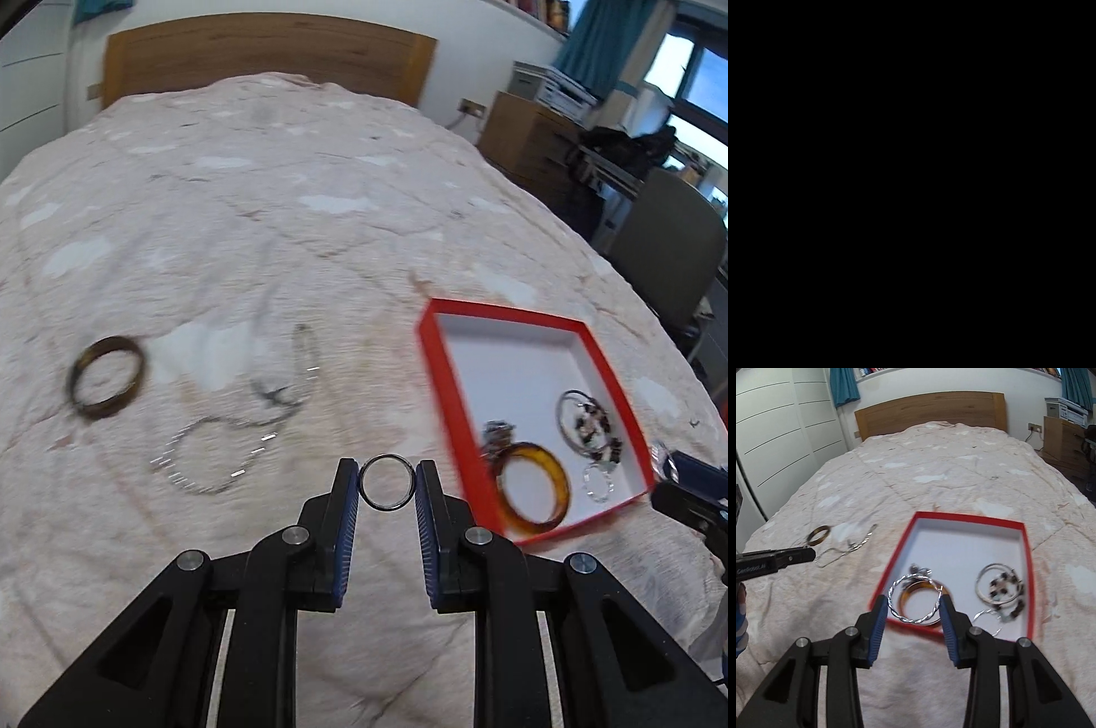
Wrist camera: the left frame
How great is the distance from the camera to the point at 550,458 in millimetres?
245

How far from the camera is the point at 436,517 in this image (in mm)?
82

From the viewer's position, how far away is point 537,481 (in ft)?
0.786

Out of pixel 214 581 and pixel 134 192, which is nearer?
pixel 214 581

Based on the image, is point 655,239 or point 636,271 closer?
point 655,239

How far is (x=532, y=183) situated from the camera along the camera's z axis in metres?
1.462

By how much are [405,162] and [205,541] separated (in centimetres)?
82.2

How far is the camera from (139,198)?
1.295 ft

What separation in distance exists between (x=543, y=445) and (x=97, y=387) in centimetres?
36.7

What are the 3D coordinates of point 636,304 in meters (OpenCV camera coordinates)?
(0.501, -0.117, 0.487)

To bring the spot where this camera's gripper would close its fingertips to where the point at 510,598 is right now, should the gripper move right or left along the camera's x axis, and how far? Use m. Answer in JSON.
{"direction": "right", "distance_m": 0.021}

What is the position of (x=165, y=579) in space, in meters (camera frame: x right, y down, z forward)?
(-0.045, 0.046, 0.056)

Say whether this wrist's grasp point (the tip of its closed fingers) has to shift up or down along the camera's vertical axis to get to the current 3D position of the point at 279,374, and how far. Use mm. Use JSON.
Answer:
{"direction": "up", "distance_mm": 34}

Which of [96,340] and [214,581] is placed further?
[96,340]

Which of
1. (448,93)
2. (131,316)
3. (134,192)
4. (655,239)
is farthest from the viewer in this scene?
(448,93)

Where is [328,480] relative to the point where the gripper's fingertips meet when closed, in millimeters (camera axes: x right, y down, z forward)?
(-31, 31, 78)

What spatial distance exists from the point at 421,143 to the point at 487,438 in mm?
965

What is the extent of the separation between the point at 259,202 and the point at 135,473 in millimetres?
392

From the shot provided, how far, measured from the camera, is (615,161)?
1.001 m

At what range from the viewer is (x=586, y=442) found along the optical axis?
0.900 ft

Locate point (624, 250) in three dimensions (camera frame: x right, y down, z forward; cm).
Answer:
(90.9, -42.1, 91.4)

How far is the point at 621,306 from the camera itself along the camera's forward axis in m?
0.476

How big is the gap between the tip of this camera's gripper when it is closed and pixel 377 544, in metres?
0.088

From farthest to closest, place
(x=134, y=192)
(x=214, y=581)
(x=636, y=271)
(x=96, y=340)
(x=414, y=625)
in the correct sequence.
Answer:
(x=636, y=271) > (x=134, y=192) > (x=96, y=340) > (x=414, y=625) > (x=214, y=581)

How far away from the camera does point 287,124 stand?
78.7 centimetres

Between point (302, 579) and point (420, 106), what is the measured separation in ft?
6.465

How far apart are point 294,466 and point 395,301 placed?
0.630ft
